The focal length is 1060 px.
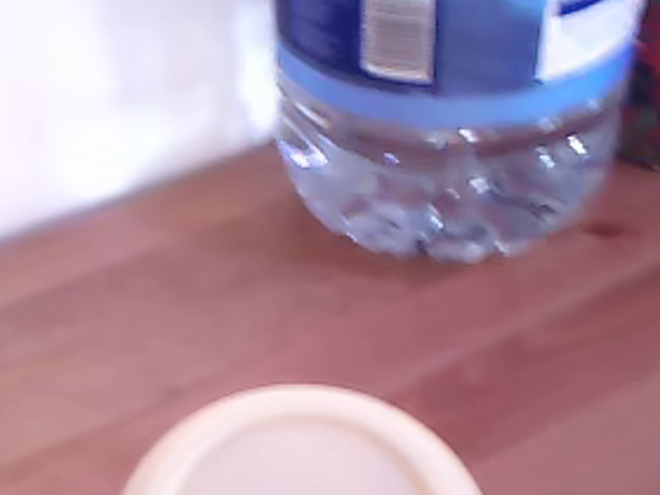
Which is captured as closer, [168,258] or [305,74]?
[305,74]

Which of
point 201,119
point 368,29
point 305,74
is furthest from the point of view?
point 201,119

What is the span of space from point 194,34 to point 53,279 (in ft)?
0.43

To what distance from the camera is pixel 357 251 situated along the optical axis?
485mm

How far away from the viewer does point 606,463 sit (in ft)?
1.25

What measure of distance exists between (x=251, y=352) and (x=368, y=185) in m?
0.09

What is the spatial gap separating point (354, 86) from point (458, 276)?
3.92 inches

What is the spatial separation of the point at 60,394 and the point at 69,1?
0.17 metres

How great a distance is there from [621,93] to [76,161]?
9.59 inches

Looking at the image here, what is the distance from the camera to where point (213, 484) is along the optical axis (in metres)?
0.10

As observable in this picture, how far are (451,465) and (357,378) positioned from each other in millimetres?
313

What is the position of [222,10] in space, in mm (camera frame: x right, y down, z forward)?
(-50, -110, 508)

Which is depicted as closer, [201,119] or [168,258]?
[168,258]

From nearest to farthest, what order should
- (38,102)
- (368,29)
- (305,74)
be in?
1. (368,29)
2. (305,74)
3. (38,102)

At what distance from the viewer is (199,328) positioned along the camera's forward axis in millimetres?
442

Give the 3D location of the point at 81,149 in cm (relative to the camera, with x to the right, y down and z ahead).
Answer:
(-11.7, -4.6, 49.8)

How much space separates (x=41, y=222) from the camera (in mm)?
506

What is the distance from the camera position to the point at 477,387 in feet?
1.35

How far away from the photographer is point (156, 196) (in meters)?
0.53

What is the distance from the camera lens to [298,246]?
0.49 metres

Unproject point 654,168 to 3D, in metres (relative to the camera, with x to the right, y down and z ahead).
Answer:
(0.155, -0.037, 0.532)

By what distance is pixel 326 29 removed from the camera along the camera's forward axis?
414 mm

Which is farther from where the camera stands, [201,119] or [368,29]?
[201,119]
